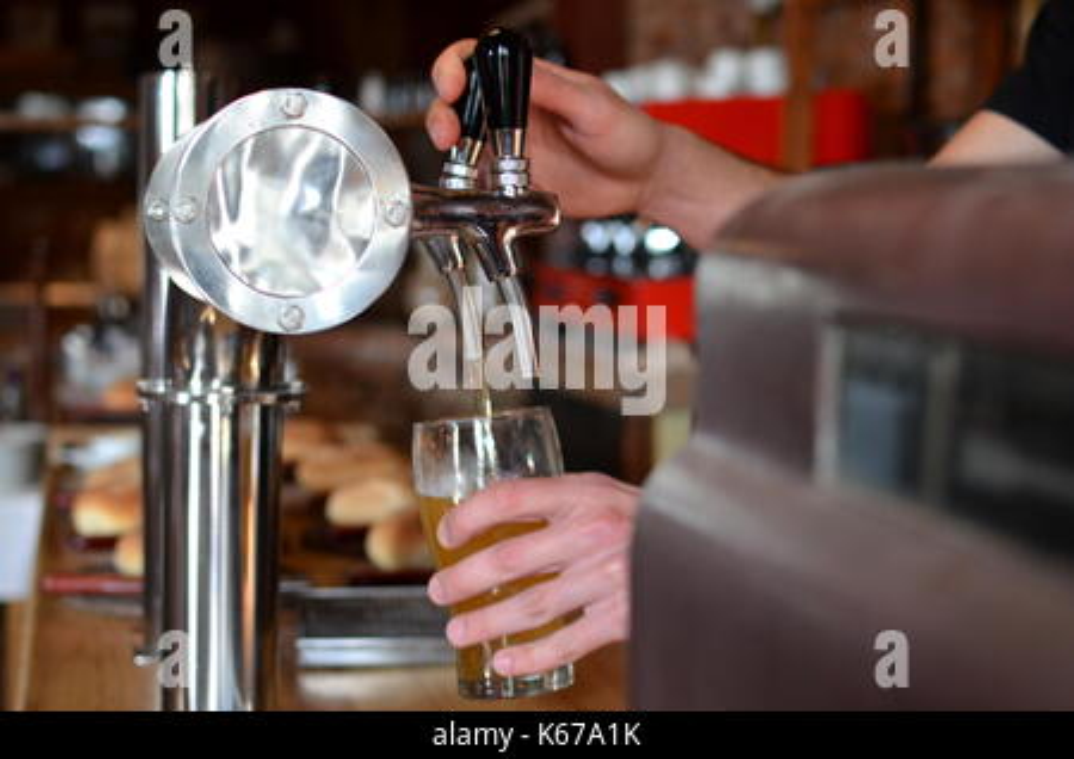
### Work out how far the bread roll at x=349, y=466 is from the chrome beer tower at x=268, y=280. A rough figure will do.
1.2 m.

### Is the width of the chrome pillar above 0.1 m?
No.

